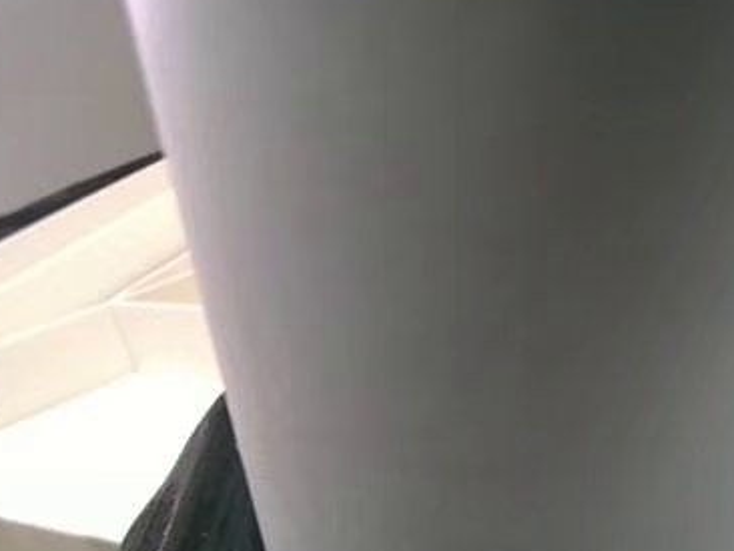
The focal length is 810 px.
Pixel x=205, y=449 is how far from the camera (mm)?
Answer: 72 mm
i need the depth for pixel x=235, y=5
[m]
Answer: 0.051 m
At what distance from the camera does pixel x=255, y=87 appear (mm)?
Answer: 53 mm
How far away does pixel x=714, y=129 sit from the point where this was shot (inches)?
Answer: 1.8 in
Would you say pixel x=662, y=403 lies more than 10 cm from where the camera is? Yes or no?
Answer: No
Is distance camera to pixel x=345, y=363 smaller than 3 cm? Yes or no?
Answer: No
